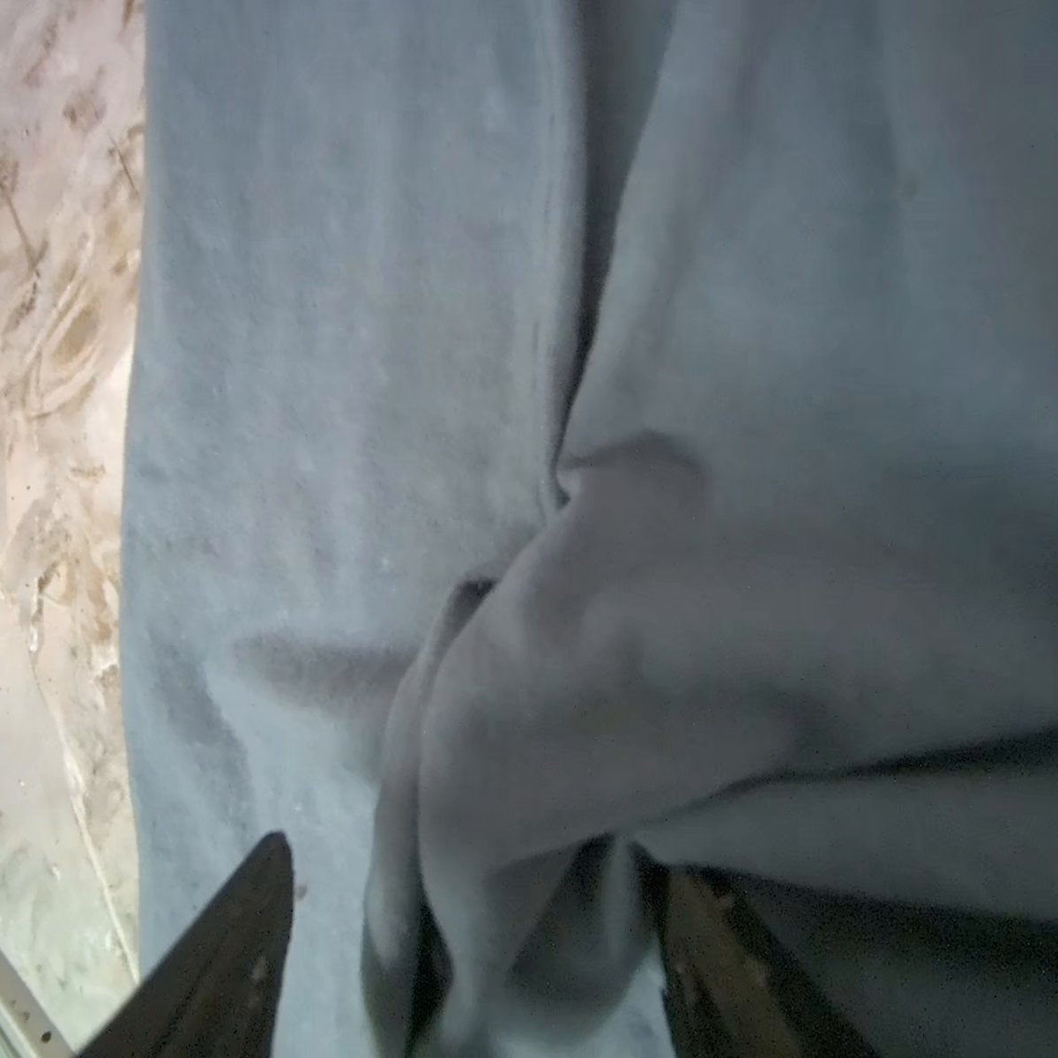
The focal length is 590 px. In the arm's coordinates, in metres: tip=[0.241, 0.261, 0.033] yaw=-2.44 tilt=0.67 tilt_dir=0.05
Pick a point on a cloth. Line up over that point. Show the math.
Cloth: pixel (731, 479)
Where the gripper would land: (517, 812)
Offset right in the picture ≈ 0.036 m
Offset up in the picture ≈ 0.056 m
Picture right, in the arm's axes = (cos(yaw), sin(yaw)) = (cos(-2.44), sin(-2.44)) = (-0.764, -0.645)
Picture up, in the arm's axes = (-sin(yaw), cos(yaw)) = (0.645, -0.764)
Move = offset right × picture right + offset up × picture up = 0.036 × (-0.764, -0.645) + 0.056 × (0.645, -0.764) = (0.009, -0.066) m
New position = tip + move = (0.241, 0.261) + (0.009, -0.066) = (0.250, 0.195) m
Distance to move = √(0.009² + (-0.066)²) = 0.067 m
Lined up to begin with (within 0.02 m)? 0.067 ≥ 0.02, so no
